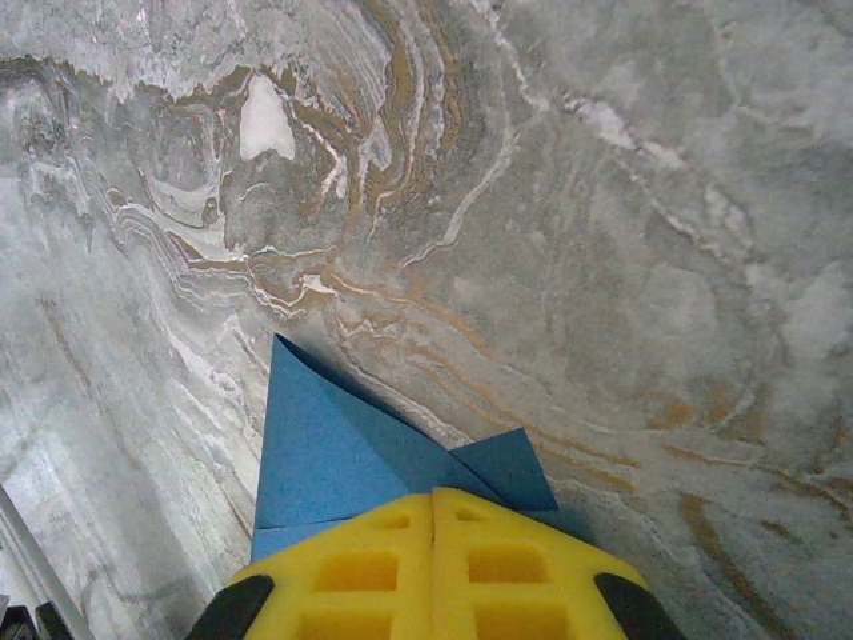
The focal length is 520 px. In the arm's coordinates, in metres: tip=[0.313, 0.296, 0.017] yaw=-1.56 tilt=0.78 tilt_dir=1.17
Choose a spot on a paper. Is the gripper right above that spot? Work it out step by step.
Paper: at (327, 452)
Spot straight below the gripper: (444, 511)
Error right in the image ~ -0.033 m
Error up in the image ~ 0.002 m
Image right, in the arm's axes = (cos(yaw), sin(yaw)) = (cos(-1.56), sin(-1.56)) = (0.011, -1.000)
Image up, in the arm's axes = (-sin(yaw), cos(yaw)) = (1.000, 0.011)
Move = error right * image right + error up * image up = -0.033 * (0.011, -1.000) + 0.002 * (1.000, 0.011) = (0.002, 0.033) m
New position = tip + move = (0.313, 0.296) + (0.002, 0.033) = (0.315, 0.329) m
Distance to move = sqrt(0.002**2 + 0.033**2) = 0.033 m
Lined up (within 0.02 m)? 0.033 >= 0.02, so no
